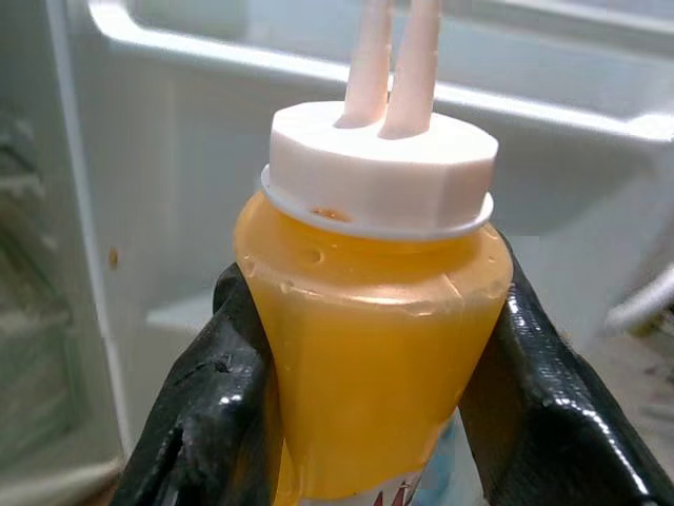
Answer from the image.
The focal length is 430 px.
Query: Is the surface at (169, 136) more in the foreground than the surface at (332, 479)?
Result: Nope
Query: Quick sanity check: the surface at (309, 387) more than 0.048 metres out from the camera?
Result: Yep
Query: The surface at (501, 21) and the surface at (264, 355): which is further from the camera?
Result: surface at (501, 21)
